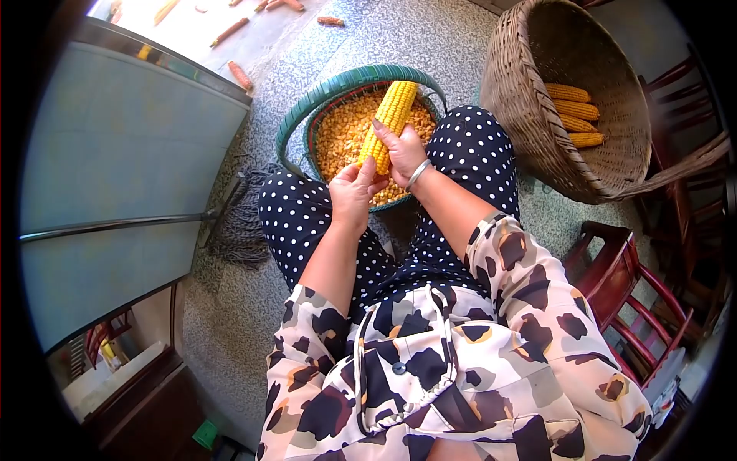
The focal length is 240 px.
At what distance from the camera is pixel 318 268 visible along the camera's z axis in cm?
30.1

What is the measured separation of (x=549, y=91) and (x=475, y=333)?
80.7 centimetres

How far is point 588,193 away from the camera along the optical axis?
0.320 m

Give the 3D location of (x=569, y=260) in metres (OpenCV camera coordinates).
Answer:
(0.724, 0.142, 0.692)

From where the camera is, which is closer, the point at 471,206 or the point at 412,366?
the point at 412,366

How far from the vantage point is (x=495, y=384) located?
12.7 cm

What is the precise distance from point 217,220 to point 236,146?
0.896ft

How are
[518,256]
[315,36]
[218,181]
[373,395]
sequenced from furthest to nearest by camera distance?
[218,181] → [315,36] → [518,256] → [373,395]

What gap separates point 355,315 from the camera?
0.334 meters

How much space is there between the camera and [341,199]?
1.087 feet

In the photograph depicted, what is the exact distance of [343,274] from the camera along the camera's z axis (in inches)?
12.51

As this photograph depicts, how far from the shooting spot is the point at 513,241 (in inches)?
9.65

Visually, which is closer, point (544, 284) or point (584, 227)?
point (544, 284)

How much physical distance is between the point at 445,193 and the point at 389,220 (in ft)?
1.365

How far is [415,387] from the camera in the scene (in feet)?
0.549

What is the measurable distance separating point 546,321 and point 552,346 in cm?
3.0

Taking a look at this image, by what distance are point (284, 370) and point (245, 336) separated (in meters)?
0.813

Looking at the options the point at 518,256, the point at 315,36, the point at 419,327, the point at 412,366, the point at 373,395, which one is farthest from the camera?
the point at 315,36

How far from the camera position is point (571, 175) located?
319 mm

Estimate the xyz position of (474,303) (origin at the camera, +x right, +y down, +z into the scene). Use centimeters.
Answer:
(12.7, 10.9, 29.5)

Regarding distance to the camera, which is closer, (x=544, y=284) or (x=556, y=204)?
(x=544, y=284)

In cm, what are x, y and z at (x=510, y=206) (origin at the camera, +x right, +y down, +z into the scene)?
(19.3, -2.6, 31.8)

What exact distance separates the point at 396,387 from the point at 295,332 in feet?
0.496
